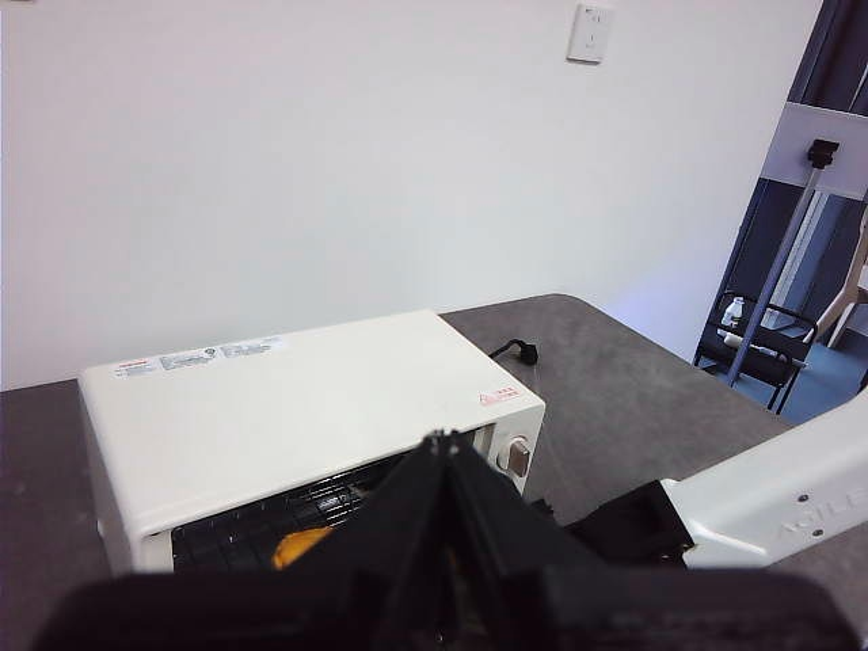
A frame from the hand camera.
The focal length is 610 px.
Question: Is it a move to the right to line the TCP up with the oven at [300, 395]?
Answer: No.

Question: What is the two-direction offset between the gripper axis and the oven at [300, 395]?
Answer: The gripper should go 12.4 centimetres left and 16.7 centimetres down.

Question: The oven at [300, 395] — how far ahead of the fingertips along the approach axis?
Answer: About 36.4 centimetres along the axis.

